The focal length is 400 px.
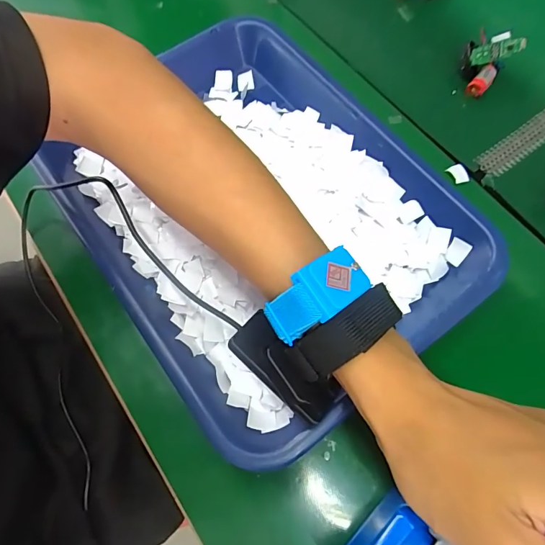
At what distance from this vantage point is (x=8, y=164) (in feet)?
0.75

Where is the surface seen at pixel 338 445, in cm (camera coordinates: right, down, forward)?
(4.6, 11.9, 27.6)

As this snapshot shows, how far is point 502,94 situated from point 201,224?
341 millimetres

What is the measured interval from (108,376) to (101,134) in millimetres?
178

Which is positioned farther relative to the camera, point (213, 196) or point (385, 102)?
point (385, 102)

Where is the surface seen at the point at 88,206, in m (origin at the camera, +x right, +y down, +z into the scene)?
(-0.148, -0.053, 0.323)

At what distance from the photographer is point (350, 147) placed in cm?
34.8

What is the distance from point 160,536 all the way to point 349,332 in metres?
0.33

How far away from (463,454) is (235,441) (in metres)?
0.14

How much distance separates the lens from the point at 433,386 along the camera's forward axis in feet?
0.62

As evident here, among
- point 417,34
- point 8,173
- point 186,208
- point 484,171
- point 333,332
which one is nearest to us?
point 333,332

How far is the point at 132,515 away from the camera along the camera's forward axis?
0.34 metres

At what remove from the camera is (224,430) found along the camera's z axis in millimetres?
259

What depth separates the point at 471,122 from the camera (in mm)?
388

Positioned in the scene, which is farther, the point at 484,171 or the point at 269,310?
the point at 484,171

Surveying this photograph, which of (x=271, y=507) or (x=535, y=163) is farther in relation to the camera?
(x=535, y=163)

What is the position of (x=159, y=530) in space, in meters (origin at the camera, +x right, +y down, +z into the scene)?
(-0.106, 0.242, 0.377)

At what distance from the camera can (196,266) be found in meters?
0.31

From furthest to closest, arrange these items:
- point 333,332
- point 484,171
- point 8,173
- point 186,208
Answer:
point 484,171, point 8,173, point 186,208, point 333,332

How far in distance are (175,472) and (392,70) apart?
516 millimetres

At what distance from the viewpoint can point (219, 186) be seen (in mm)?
204

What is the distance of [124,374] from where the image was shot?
298mm

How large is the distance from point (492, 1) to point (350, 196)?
0.31 m
